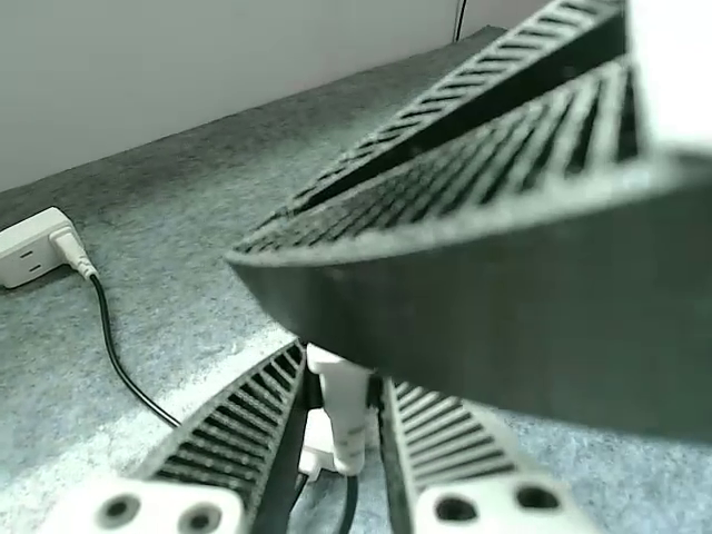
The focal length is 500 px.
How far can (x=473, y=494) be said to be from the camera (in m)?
0.074

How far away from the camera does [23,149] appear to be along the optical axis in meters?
0.390

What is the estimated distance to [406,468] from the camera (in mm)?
85

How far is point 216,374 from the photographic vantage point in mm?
247

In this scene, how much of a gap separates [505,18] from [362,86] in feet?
1.048

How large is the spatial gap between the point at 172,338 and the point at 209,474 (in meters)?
0.197

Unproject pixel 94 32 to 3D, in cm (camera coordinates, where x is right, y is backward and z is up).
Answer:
(-20.2, -38.8, 18.1)

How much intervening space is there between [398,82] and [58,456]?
1.539 ft

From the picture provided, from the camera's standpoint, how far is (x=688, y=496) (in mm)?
195

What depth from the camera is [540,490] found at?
7.6cm

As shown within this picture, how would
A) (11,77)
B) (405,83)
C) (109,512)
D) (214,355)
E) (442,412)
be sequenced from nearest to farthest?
(109,512)
(442,412)
(214,355)
(11,77)
(405,83)

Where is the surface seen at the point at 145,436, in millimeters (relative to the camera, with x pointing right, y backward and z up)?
(-93, -222, -74)

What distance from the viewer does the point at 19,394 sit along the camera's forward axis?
0.242 metres

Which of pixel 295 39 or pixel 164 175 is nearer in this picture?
pixel 164 175

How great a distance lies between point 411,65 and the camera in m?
0.593

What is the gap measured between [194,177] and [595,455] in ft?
1.085

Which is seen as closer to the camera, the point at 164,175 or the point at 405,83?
the point at 164,175

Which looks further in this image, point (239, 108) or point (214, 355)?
point (239, 108)

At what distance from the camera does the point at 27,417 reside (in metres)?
0.231

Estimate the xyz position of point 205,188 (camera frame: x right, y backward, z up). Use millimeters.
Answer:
(-115, -384, 60)

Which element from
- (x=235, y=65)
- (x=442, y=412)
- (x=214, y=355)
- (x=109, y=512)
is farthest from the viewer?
(x=235, y=65)

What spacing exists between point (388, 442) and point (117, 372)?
19.5 cm

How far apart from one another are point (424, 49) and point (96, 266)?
50.0cm
